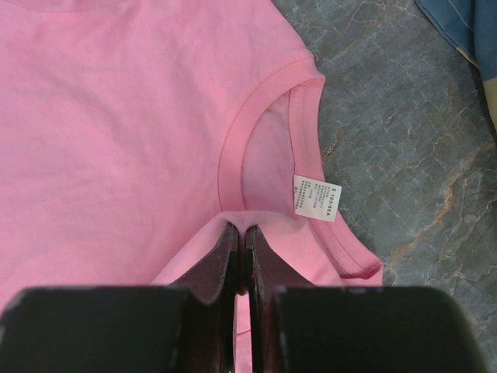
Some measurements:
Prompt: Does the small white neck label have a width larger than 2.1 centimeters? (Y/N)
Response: Y.

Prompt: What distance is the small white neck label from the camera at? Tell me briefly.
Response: From the viewpoint of this photo, the small white neck label is 24.7 centimeters away.

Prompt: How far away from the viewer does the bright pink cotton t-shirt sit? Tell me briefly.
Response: In this image, the depth of the bright pink cotton t-shirt is roughly 24.7 centimeters.

